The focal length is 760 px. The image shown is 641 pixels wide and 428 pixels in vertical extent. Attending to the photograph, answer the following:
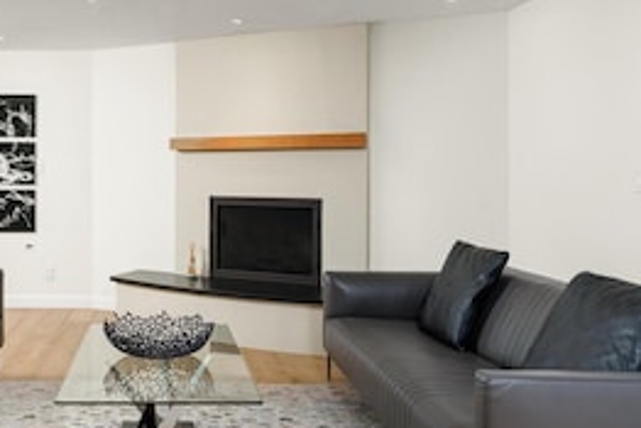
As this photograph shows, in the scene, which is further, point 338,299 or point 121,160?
point 121,160

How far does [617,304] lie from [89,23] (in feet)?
13.1

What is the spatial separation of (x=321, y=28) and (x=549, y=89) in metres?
1.68

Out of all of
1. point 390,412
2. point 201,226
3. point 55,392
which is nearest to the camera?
point 390,412

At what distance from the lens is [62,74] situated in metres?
6.61

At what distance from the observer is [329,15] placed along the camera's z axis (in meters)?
5.40

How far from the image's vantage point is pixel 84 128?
262 inches

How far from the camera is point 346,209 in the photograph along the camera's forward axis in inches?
231

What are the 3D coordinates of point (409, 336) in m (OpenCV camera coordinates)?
(0.42, 0.61, 4.11)

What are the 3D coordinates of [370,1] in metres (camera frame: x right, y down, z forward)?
(0.30, -1.38, 4.99)

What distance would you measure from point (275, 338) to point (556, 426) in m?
3.19

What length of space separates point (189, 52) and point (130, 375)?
11.8 ft

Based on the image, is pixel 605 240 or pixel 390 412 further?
pixel 605 240

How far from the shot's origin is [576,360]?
285 cm

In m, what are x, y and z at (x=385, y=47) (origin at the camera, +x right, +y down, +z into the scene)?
(0.45, -1.27, 5.91)

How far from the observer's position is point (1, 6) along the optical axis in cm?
462

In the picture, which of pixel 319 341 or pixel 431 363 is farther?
pixel 319 341

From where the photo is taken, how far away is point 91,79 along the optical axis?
6.66 meters

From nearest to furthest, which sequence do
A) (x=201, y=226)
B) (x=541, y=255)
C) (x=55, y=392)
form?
1. (x=55, y=392)
2. (x=541, y=255)
3. (x=201, y=226)

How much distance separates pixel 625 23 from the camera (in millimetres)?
4279

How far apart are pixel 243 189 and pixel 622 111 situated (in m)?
2.82

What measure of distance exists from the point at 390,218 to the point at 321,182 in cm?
58

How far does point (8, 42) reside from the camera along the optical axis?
6030mm
